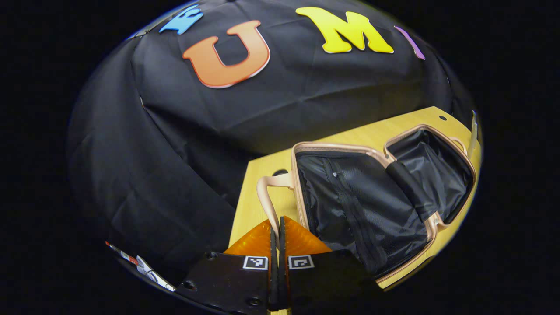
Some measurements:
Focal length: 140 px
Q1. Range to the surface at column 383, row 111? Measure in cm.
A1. 41 cm

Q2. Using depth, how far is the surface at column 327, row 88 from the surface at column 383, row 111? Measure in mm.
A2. 262 mm

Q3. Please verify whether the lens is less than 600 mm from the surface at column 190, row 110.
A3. Yes

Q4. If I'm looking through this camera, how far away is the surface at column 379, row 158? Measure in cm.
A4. 27 cm

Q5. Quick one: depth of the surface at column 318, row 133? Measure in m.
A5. 0.48 m

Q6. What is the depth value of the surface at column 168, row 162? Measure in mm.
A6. 422 mm

